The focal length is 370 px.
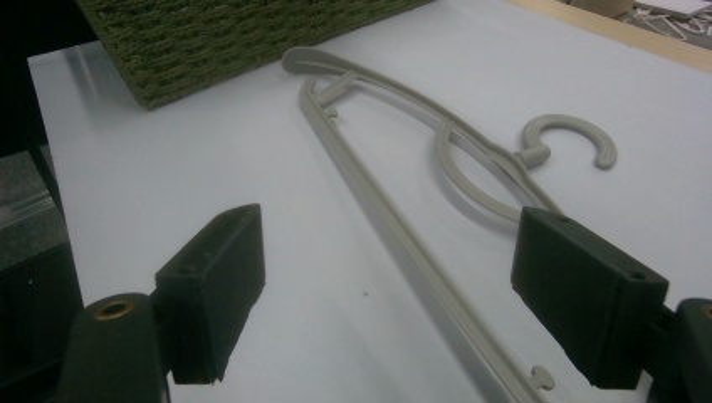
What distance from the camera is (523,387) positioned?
0.168 m

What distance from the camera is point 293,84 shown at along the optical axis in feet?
1.123

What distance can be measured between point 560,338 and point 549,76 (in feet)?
1.037

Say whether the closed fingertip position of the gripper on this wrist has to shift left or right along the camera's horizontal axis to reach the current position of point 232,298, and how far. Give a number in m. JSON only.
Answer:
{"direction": "left", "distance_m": 0.036}

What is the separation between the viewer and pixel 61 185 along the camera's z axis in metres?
0.272

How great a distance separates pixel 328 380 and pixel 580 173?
0.214 metres

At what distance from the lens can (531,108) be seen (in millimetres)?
303

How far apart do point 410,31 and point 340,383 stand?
363 mm

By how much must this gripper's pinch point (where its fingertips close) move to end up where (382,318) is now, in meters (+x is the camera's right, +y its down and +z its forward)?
(0.005, 0.056, 0.081)

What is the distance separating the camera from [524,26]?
39.7cm

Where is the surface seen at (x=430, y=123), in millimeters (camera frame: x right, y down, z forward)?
(61, -63, 296)

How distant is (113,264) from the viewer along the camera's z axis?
0.737 feet

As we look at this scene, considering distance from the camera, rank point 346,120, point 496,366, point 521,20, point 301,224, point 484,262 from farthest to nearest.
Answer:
point 521,20, point 346,120, point 301,224, point 484,262, point 496,366

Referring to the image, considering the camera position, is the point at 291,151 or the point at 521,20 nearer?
the point at 291,151

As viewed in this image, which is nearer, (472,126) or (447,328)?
(447,328)

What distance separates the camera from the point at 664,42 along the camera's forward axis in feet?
1.288

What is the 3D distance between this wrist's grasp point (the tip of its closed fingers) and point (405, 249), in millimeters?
112

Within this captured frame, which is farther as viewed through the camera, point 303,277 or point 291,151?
point 291,151

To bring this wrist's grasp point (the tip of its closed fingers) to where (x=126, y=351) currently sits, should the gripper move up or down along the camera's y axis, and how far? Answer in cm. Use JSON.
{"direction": "down", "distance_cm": 1.7}

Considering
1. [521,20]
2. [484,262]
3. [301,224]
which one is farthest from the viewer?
[521,20]

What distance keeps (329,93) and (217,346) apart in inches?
10.98

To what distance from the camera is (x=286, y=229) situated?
9.25 inches

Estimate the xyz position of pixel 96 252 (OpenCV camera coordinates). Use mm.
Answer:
(-165, 33, 231)

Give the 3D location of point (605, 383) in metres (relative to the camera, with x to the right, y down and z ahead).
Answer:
(0.050, 0.036, 0.072)

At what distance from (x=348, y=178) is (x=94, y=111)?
0.251m

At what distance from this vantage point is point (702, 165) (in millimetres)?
251

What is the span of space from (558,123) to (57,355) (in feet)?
1.334
